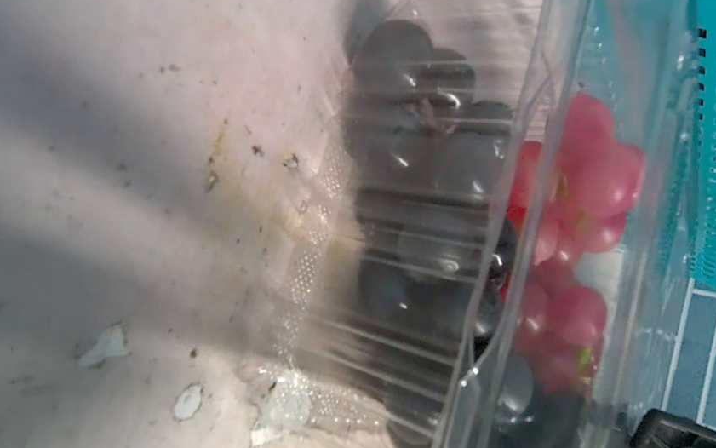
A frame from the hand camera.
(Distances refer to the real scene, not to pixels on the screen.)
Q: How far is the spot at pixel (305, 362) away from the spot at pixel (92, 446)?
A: 54 millimetres.
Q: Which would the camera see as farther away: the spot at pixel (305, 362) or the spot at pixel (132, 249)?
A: The spot at pixel (305, 362).
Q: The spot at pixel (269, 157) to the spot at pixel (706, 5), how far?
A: 178 millimetres.
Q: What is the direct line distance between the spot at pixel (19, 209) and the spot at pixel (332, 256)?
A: 72 millimetres.
